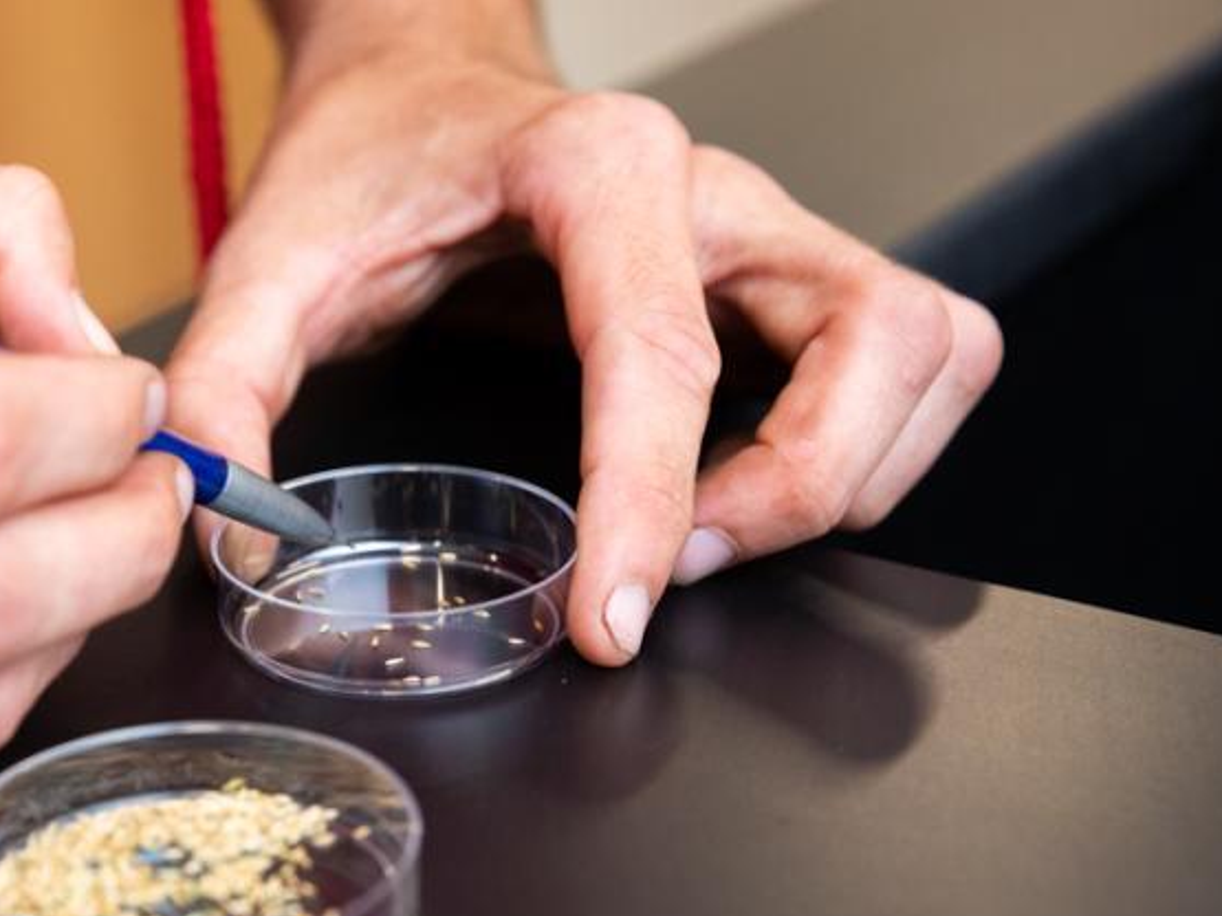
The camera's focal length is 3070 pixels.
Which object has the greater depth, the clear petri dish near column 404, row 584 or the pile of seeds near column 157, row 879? The clear petri dish.
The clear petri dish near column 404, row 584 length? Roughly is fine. 6 cm.
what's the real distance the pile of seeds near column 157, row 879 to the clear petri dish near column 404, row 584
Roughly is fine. 11 cm.
